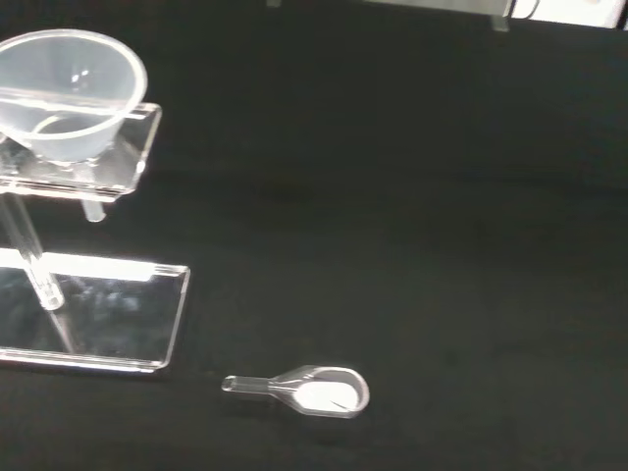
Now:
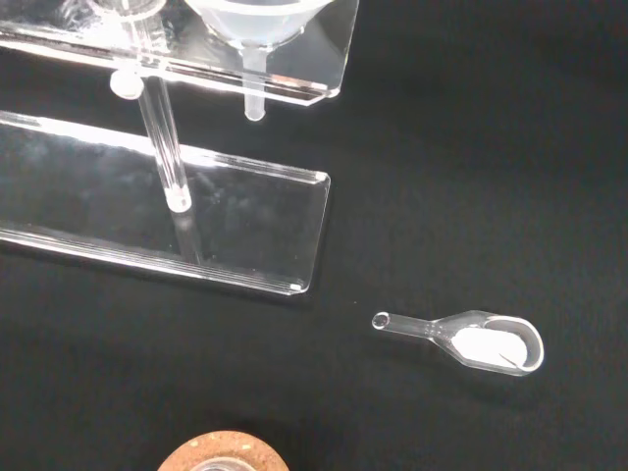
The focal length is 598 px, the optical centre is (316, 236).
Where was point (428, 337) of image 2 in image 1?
[270, 392]
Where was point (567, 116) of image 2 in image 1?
[389, 204]
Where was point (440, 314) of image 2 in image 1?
[280, 372]
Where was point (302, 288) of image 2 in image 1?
[162, 364]
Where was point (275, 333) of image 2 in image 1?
[137, 405]
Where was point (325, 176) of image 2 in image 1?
[185, 268]
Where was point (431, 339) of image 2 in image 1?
[273, 394]
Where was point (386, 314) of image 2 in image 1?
[233, 377]
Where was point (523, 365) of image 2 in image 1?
[354, 408]
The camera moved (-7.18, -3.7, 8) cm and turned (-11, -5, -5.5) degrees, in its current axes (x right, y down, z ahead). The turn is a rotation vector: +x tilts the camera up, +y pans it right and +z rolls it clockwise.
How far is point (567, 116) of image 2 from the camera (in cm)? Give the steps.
In image 1: (389, 204)
Lens distortion: small
Without the rotation = (389, 204) rotated by (11, 5, 5.5) degrees = (454, 95)
Disparity in x = 454 - 567 = -113 px
Pixels from centre = 454 - 316 = 138 px
Depth = (focal length * move right - pixels from centre * move ahead) / disparity = (598 * (-7.18) - 138 * 8) / (-113) = (-4293.64 - 1104) / (-113) = -5397.64 / (-113) = 47.8 cm
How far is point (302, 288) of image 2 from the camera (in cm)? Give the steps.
In image 1: (162, 364)
Lens distortion: small
Without the rotation = (162, 364) rotated by (11, 5, 5.5) degrees = (213, 234)
Disparity in x = 213 - 302 = -89 px
Pixels from centre = 213 - 316 = -103 px
Depth = (focal length * move right - pixels from centre * move ahead) / disparity = (598 * (-7.18) - (-103) * 8) / (-89) = (-4293.64 - (-824)) / (-89) = -3469.64 / (-89) = 39.0 cm
